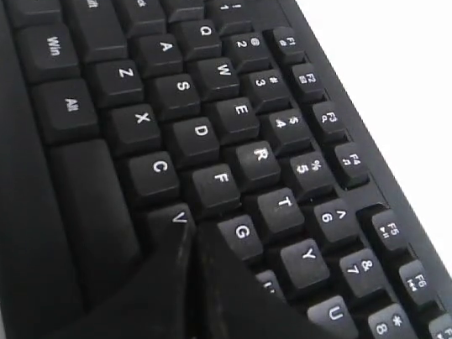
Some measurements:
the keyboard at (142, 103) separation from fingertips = 62 mm
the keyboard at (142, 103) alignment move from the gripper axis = 17 mm left and 40 mm up
